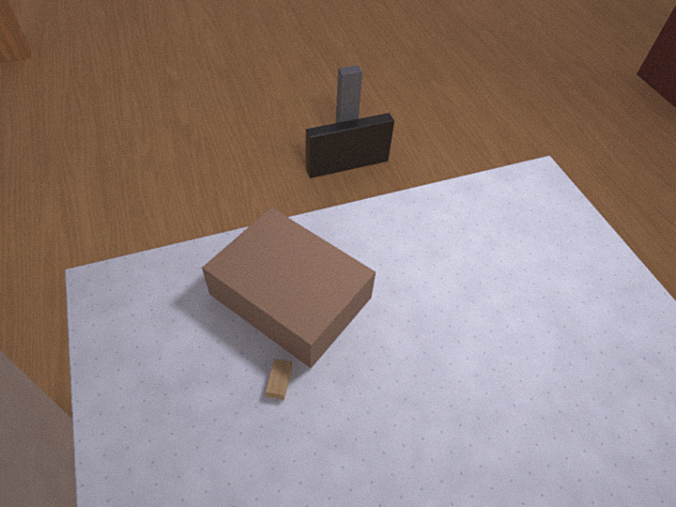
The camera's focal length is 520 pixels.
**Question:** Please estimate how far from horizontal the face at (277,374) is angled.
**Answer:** about 0 deg

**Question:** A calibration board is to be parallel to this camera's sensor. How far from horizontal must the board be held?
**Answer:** about 37 deg

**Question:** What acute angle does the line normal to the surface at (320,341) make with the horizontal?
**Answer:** about 1 deg

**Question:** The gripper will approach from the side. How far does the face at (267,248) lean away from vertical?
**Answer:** about 90 deg

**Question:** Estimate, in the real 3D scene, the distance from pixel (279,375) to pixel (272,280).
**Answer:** about 15 cm

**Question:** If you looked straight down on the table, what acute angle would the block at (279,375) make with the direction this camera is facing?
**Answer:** about 6 deg

